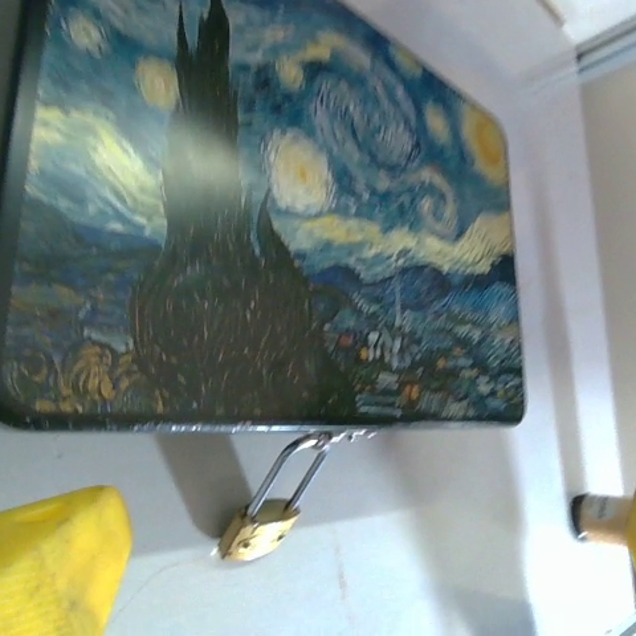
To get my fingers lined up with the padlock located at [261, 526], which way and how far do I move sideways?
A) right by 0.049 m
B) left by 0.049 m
B
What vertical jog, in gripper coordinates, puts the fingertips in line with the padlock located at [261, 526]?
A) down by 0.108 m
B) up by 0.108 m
A
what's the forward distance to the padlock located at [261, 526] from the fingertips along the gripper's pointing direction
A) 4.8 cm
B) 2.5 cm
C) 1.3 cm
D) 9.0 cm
D
